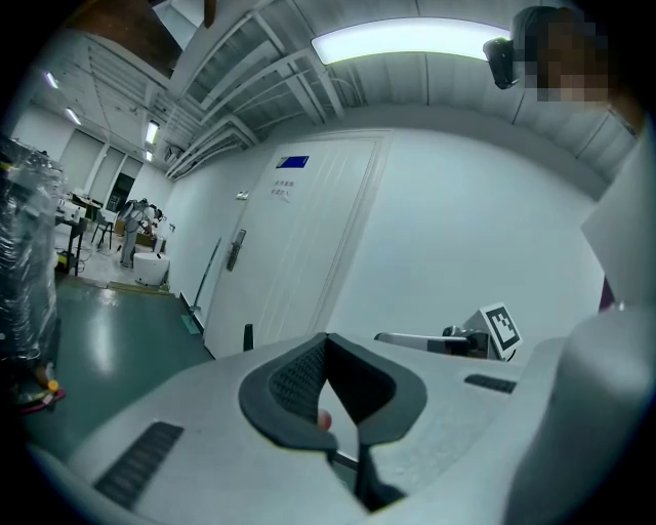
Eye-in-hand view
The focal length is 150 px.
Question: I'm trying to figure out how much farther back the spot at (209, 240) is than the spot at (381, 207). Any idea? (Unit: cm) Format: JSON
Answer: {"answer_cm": 68.0}

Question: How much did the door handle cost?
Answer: I can't tell what the door handle cost from a photo.

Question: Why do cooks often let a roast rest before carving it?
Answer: Resting helps the meat hold on to more of its juices when it is cut.

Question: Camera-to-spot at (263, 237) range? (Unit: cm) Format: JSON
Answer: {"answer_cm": 106.2}

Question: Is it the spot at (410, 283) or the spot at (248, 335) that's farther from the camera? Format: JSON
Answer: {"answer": "spot at (410, 283)"}

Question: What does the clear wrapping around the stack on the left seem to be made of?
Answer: It seems to be made of thin, shiny plastic film.

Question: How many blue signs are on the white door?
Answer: There is one blue sign on the door.

